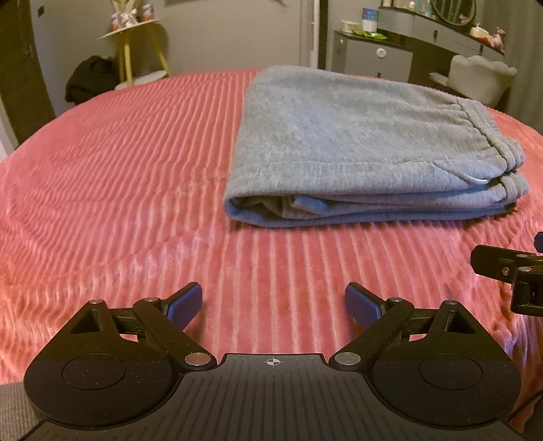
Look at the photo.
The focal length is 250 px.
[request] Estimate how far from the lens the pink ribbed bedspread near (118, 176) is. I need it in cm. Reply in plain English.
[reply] Relative to the camera, the pink ribbed bedspread near (118, 176) sits at a depth of 23.3 centimeters.
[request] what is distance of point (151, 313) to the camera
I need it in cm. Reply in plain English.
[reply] The estimated depth of point (151, 313) from the camera is 8.1 centimeters.
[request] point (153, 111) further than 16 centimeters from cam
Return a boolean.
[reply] True
